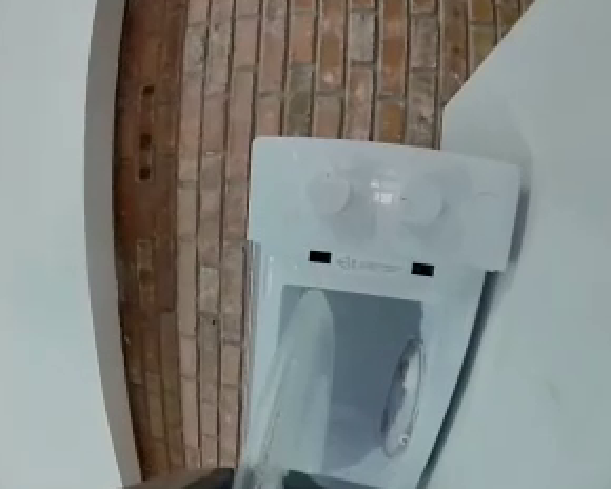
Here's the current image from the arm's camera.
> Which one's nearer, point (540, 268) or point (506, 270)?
Point (540, 268)
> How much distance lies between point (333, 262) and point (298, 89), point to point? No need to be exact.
About 0.46 m
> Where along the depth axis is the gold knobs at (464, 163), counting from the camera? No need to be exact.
No gold knobs in view
